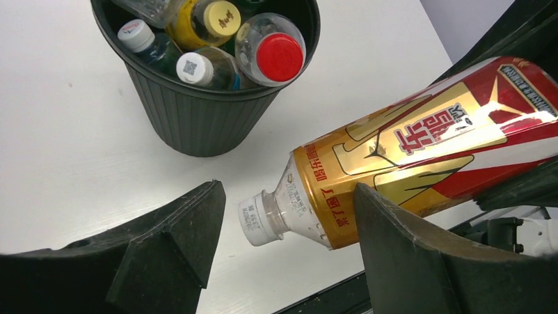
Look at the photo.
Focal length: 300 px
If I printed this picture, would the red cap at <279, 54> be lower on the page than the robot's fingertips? no
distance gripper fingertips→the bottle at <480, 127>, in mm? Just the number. 99
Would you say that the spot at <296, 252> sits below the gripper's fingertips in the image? yes
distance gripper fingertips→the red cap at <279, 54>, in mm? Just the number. 95
